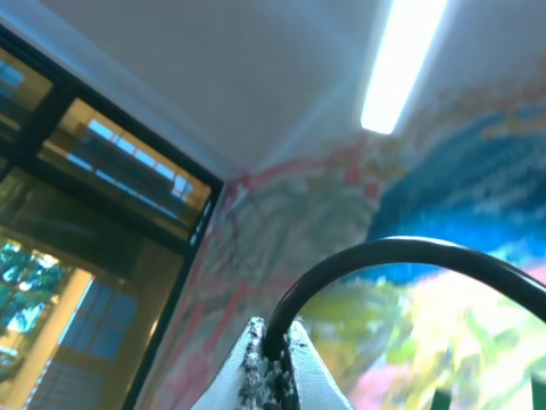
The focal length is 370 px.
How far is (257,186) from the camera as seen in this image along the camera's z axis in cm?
250.9

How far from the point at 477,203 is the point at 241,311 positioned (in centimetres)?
127.0

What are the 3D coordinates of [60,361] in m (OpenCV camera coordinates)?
(-1.307, 0.965, 2.278)

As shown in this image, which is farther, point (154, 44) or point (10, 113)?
point (10, 113)

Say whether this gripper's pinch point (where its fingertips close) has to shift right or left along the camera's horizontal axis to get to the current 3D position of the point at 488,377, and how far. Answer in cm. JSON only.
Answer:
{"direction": "right", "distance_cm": 56.1}

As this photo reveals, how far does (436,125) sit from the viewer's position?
58.40 inches

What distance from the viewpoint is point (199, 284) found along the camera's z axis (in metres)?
2.564

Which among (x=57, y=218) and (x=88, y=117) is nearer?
(x=57, y=218)

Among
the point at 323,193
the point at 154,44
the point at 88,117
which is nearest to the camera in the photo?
the point at 323,193

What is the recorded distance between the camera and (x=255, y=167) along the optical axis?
8.821ft

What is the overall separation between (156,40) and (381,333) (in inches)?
71.61

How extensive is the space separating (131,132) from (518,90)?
255.4 centimetres

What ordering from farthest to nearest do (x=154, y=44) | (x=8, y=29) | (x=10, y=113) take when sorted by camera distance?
(x=10, y=113), (x=8, y=29), (x=154, y=44)

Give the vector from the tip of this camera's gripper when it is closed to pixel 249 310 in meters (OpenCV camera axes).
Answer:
(-0.119, 0.502, 1.787)

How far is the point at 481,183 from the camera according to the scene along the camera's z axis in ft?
3.890

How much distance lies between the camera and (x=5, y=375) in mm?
2104

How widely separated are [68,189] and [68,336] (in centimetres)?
99.0

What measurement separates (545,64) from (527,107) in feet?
0.586

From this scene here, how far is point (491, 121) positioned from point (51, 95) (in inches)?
110.32

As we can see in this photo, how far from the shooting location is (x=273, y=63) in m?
1.894

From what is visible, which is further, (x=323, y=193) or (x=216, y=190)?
(x=216, y=190)

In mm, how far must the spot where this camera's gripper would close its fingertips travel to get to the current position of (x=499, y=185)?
1263

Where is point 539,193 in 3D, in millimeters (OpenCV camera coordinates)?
(757, -33, 1025)

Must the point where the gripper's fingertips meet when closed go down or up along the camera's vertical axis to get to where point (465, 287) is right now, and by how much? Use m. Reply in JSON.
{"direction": "down", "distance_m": 0.216}

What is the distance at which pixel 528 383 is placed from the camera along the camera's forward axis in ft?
2.876

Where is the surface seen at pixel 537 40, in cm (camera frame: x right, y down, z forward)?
(94.1, -58.5, 128.5)

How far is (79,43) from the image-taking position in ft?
7.245
